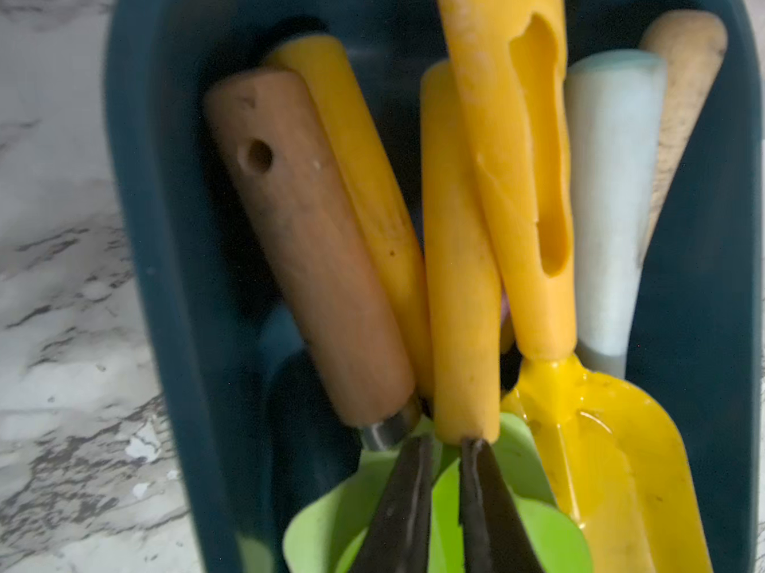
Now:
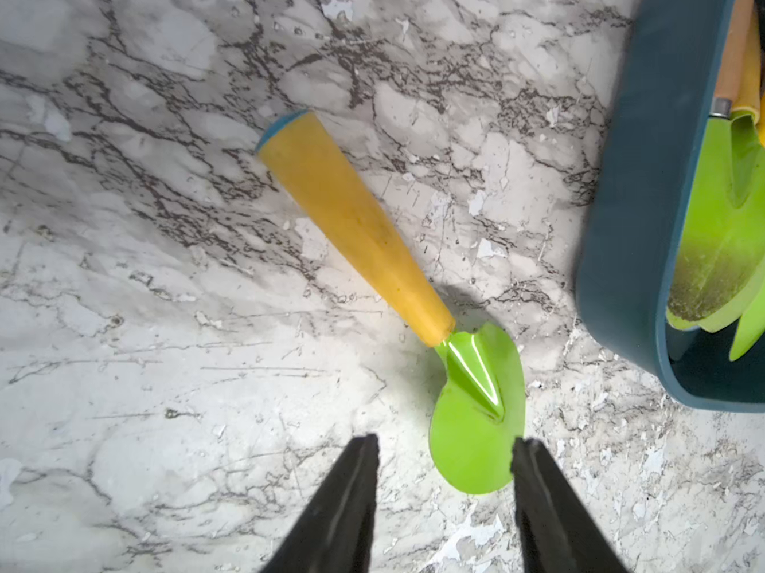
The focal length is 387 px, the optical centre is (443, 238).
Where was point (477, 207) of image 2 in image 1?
out of view
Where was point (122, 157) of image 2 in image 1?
out of view
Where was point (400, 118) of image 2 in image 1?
out of view
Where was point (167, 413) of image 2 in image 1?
out of view
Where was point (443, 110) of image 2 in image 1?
out of view
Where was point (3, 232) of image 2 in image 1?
out of view
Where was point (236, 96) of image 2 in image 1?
out of view
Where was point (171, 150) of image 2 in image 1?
out of view
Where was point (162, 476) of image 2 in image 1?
out of view
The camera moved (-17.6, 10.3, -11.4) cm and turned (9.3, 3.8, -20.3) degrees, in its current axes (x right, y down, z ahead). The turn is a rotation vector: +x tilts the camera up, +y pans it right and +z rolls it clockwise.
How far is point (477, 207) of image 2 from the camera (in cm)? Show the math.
Same point in image 1: out of view, so can't triangulate
Depth by eye ≈ 20.0 cm
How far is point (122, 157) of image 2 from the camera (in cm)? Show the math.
Same point in image 1: out of view, so can't triangulate
Depth by eye ≈ 13.4 cm
